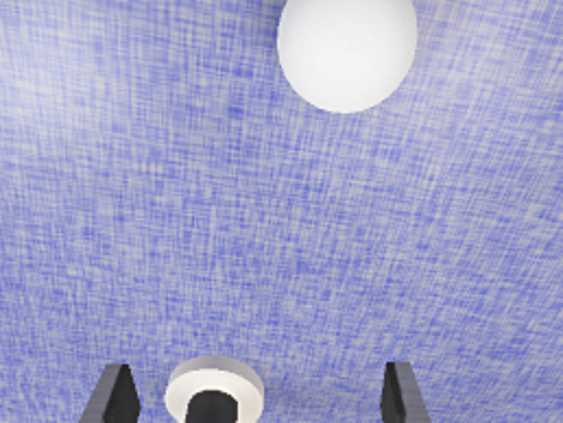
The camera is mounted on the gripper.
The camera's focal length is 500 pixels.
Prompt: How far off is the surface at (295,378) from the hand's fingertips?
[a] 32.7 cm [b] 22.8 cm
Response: a

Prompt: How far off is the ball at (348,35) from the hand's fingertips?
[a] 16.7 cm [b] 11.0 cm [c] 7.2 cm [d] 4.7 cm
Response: a

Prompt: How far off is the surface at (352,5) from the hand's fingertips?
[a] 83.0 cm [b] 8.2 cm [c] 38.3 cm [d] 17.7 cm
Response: d

